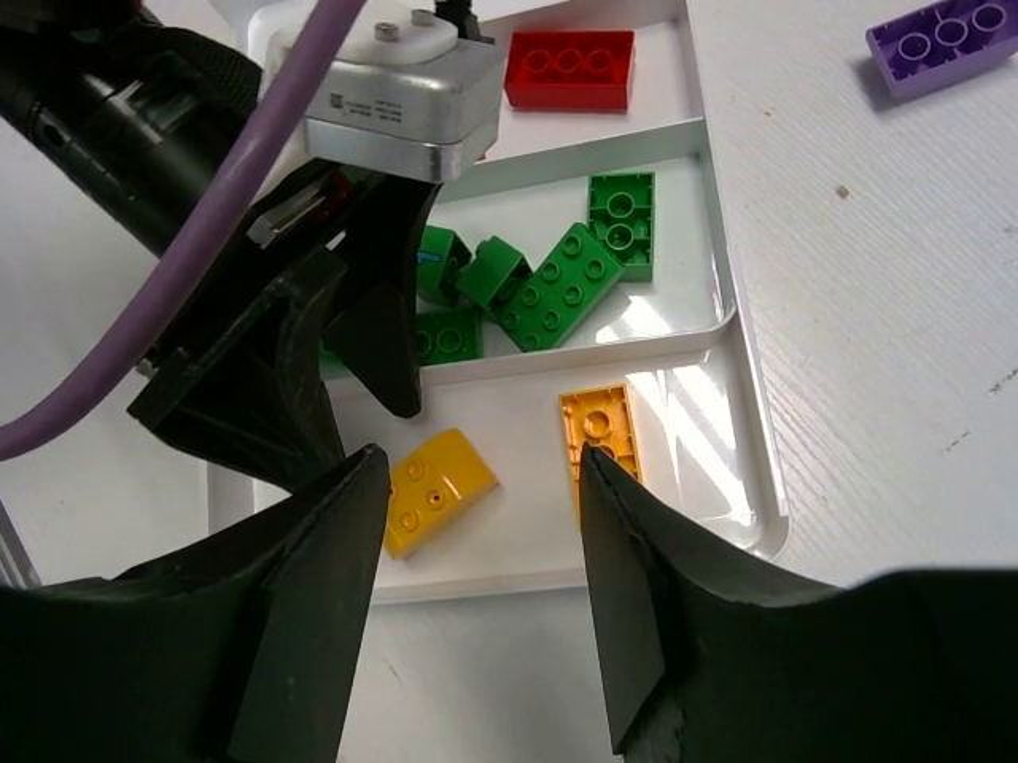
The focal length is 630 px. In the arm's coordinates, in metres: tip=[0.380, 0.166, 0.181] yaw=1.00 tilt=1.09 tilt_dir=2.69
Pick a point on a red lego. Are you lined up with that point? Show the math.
Red lego: pixel (560, 70)
Going straight down, the gripper lands at: (567, 485)
Offset right in the picture ≈ 0.003 m
Offset up in the picture ≈ 0.209 m
Picture right, in the arm's axes = (cos(yaw), sin(yaw)) = (cos(1.00), sin(1.00)) = (0.540, 0.841)
Picture up, in the arm's axes = (-sin(yaw), cos(yaw)) = (-0.841, 0.540)
Move = offset right · picture right + offset up · picture up = 0.003 · (0.540, 0.841) + 0.209 · (-0.841, 0.540) = (-0.174, 0.115) m
New position = tip + move = (0.380, 0.166) + (-0.174, 0.115) = (0.206, 0.281) m
Length of the move = √((-0.174)² + 0.115²) = 0.209 m
Lined up (within 0.02 m)? 0.209 ≥ 0.02, so no
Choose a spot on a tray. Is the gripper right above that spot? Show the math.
Tray: pixel (670, 337)
Going straight down, the gripper lands at: (567, 485)
Offset right in the picture ≈ 0.051 m
Offset up in the picture ≈ 0.063 m
Picture right, in the arm's axes = (cos(yaw), sin(yaw)) = (cos(1.00), sin(1.00)) = (0.540, 0.841)
Picture up, in the arm's axes = (-sin(yaw), cos(yaw)) = (-0.841, 0.540)
Move = offset right · picture right + offset up · picture up = 0.051 · (0.540, 0.841) + 0.063 · (-0.841, 0.540) = (-0.025, 0.077) m
New position = tip + move = (0.380, 0.166) + (-0.025, 0.077) = (0.355, 0.243) m
Length of the move = √((-0.025)² + 0.077²) = 0.081 m
Lined up (within 0.02 m)? 0.081 ≥ 0.02, so no
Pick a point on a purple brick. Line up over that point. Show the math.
Purple brick: pixel (945, 43)
Going straight down, the gripper lands at: (567, 485)
Offset right in the picture ≈ 0.178 m
Offset up in the picture ≈ 0.197 m
Picture right, in the arm's axes = (cos(yaw), sin(yaw)) = (cos(1.00), sin(1.00)) = (0.540, 0.841)
Picture up, in the arm's axes = (-sin(yaw), cos(yaw)) = (-0.841, 0.540)
Move = offset right · picture right + offset up · picture up = 0.178 · (0.540, 0.841) + 0.197 · (-0.841, 0.540) = (-0.070, 0.256) m
New position = tip + move = (0.380, 0.166) + (-0.070, 0.256) = (0.310, 0.422) m
Length of the move = √((-0.070)² + 0.256²) = 0.265 m
Already lined up (within 0.02 m)? 0.265 ≥ 0.02, so no
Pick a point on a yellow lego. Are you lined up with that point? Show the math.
Yellow lego: pixel (442, 477)
Going straight down, the gripper lands at: (567, 485)
Offset right in the picture ≈ -0.052 m
Offset up in the picture ≈ 0.003 m
Picture right, in the arm's axes = (cos(yaw), sin(yaw)) = (cos(1.00), sin(1.00)) = (0.540, 0.841)
Picture up, in the arm's axes = (-sin(yaw), cos(yaw)) = (-0.841, 0.540)
Move = offset right · picture right + offset up · picture up = -0.052 · (0.540, 0.841) + 0.003 · (-0.841, 0.540) = (-0.031, -0.042) m
New position = tip + move = (0.380, 0.166) + (-0.031, -0.042) = (0.349, 0.124) m
Length of the move = √((-0.031)² + (-0.042)²) = 0.052 m
Lined up (within 0.02 m)? 0.052 ≥ 0.02, so no
